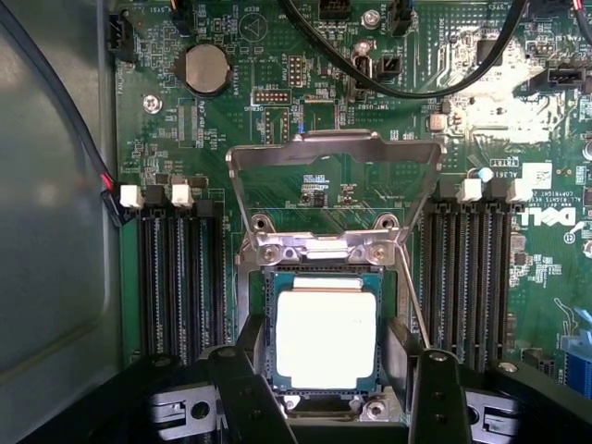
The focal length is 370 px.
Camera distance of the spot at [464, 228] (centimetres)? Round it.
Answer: 16 cm
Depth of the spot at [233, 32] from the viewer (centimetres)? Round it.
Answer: 16 cm
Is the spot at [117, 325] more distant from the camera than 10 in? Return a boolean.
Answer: False
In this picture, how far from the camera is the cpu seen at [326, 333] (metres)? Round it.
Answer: 0.16 m
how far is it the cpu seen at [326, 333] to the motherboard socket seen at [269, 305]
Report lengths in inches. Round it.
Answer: 1 in
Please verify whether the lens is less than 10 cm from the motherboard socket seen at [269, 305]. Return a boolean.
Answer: False
